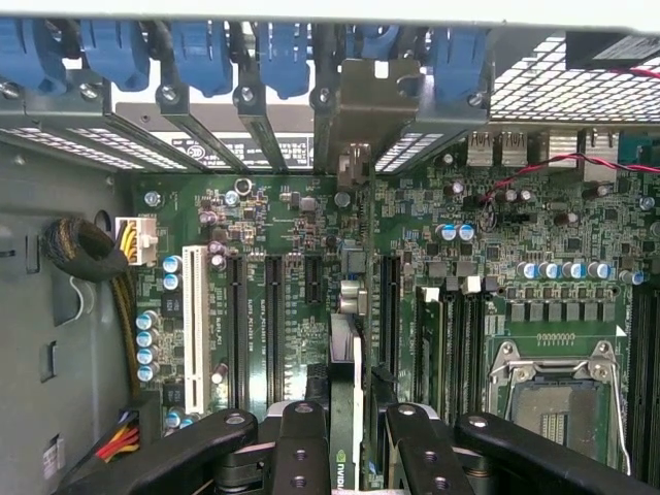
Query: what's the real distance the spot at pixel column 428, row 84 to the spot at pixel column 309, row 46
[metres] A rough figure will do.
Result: Around 0.03 m.
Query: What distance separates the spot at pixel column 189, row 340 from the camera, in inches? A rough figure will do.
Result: Around 8 in.
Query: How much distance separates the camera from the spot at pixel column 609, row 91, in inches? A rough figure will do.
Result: Around 6 in.
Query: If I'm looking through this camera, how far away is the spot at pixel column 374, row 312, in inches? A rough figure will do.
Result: Around 9 in.
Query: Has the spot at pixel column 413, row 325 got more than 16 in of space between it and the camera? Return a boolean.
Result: False
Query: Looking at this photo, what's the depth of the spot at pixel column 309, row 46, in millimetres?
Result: Around 101 mm.
